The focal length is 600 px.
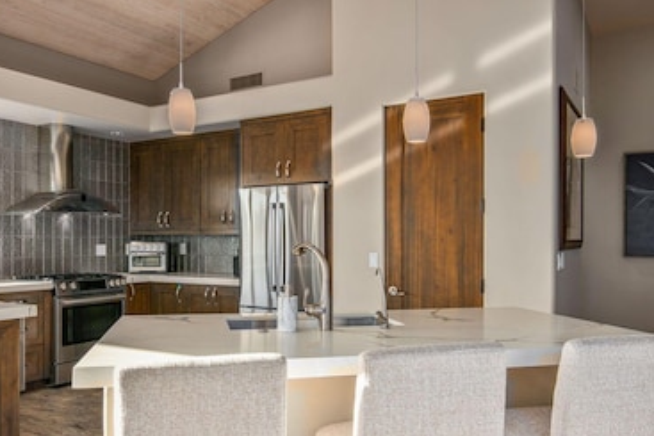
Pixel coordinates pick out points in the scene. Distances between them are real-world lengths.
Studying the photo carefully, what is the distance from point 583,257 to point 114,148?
16.2ft

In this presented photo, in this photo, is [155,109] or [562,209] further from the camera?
[155,109]

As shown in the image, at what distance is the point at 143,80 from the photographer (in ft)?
21.6

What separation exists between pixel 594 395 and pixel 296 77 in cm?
462

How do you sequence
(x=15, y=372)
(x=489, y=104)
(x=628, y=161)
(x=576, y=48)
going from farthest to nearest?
(x=628, y=161) > (x=576, y=48) > (x=489, y=104) > (x=15, y=372)

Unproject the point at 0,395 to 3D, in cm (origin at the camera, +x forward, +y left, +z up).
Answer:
(314, 176, -96)

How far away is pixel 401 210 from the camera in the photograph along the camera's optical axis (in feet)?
14.3

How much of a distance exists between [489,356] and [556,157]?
8.46 ft

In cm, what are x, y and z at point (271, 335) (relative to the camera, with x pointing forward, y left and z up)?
(218, 21, -44)

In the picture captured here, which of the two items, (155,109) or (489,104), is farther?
(155,109)

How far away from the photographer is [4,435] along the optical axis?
10.3 feet

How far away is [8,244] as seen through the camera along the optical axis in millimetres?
5392

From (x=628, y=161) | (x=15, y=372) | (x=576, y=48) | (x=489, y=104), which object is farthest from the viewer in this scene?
(x=628, y=161)

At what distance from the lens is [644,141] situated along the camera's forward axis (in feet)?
18.4

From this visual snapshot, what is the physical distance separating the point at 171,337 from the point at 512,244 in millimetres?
2549

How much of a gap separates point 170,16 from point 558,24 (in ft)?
11.7

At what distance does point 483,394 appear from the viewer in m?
1.62

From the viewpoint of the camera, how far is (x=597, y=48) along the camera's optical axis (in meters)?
5.87

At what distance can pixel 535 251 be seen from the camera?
385 centimetres

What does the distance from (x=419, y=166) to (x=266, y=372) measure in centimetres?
302

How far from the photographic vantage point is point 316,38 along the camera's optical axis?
5735mm

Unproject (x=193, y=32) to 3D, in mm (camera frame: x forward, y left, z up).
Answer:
(6161, 1363, 1874)

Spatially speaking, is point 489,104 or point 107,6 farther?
point 107,6
